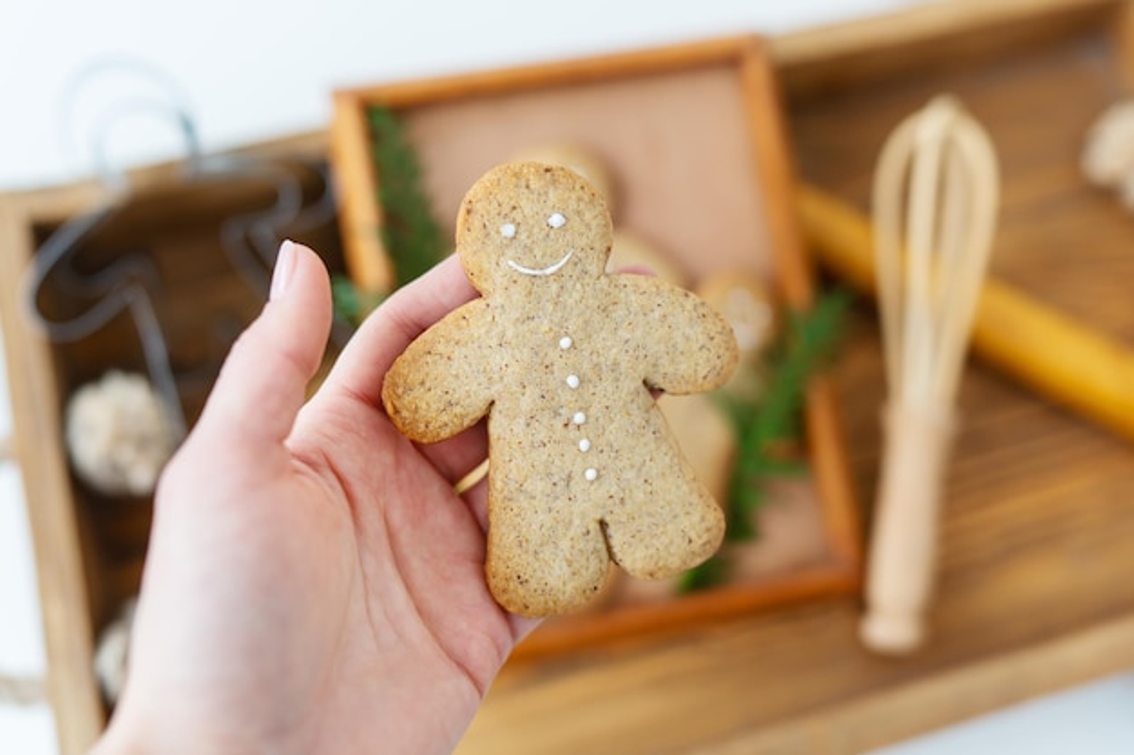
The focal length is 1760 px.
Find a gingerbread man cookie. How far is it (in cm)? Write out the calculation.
Pixel: (567, 391)
Endpoints: (513, 163), (600, 587)
Size in pixels = sqrt((600 - 513)**2 + (587 - 163)**2) = 433 px
Real size ~ 12.5 cm
Depth = focal length * real size / size in pixels = 1760 * 12.5 / 433 = 50.8 cm
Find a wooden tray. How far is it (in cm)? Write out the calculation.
Pixel: (669, 201)
Endpoints: (538, 66), (832, 592)
Size in pixels = sqrt((832 - 538)**2 + (592 - 66)**2) = 603 px
Real size ~ 23.0 cm
Depth = focal length * real size / size in pixels = 1760 * 23.0 / 603 = 67.1 cm
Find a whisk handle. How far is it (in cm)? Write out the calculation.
Pixel: (906, 529)
Endpoints: (890, 654), (921, 410)
Size in pixels = sqrt((921 - 890)**2 + (654 - 410)**2) = 246 px
Real size ~ 9.2 cm
Depth = focal length * real size / size in pixels = 1760 * 9.2 / 246 = 65.8 cm
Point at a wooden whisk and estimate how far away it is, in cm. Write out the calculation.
Pixel: (921, 346)
Endpoints: (893, 650), (948, 96)
Size in pixels = sqrt((948 - 893)**2 + (650 - 96)**2) = 557 px
Real size ~ 21.0 cm
Depth = focal length * real size / size in pixels = 1760 * 21.0 / 557 = 66.4 cm
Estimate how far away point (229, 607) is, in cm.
47.0
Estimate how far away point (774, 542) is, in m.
0.662
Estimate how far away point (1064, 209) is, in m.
0.735
